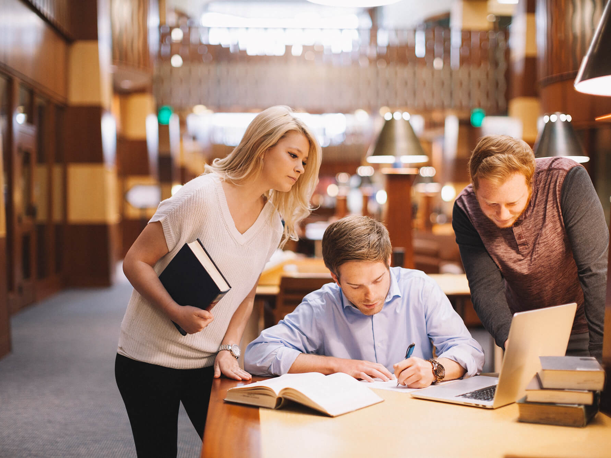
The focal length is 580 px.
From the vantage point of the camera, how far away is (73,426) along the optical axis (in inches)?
133

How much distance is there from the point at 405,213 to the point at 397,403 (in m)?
3.20

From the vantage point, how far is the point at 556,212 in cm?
184

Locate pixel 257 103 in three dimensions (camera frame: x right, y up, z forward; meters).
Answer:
(-0.90, 2.32, 10.69)

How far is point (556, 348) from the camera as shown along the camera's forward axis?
1526 mm

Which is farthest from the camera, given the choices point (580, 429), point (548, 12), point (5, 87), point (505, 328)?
point (548, 12)

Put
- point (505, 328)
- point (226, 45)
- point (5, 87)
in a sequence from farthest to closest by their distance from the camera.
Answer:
1. point (226, 45)
2. point (5, 87)
3. point (505, 328)

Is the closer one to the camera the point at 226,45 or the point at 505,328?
the point at 505,328

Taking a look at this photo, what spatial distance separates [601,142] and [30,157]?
7.95 meters

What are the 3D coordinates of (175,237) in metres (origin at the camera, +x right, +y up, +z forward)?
(-0.38, -0.02, 1.67)

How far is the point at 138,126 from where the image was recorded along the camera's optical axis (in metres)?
11.9

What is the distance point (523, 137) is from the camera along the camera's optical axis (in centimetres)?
998

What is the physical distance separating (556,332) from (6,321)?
484 cm

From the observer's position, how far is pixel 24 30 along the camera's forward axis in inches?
280

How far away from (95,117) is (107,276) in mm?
2524

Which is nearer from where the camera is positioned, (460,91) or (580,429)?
(580,429)

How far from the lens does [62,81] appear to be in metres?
8.79

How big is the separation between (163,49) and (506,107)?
6399 mm

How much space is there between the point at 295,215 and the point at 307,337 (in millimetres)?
419

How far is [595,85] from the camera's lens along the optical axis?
157cm

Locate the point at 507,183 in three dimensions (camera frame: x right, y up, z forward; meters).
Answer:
(0.60, 0.14, 1.69)

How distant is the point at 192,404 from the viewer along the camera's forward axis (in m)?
1.84
